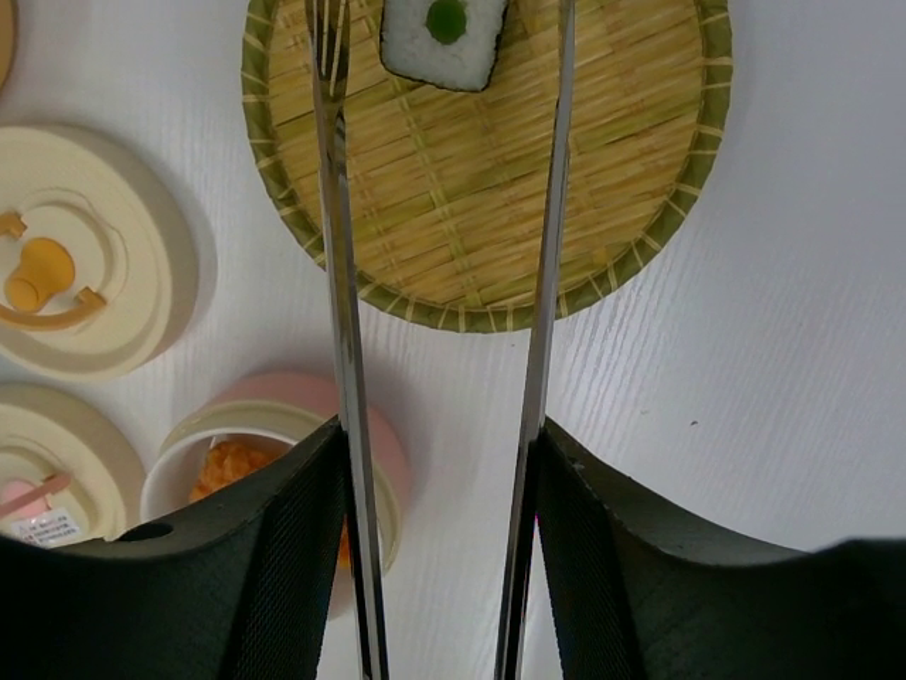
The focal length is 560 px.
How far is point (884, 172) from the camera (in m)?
0.22
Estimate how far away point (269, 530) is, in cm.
7.8
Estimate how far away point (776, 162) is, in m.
0.22
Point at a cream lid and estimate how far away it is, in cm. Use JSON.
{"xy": [99, 268], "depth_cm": 24.4}
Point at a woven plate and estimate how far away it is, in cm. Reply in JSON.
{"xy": [448, 166], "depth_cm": 22.4}
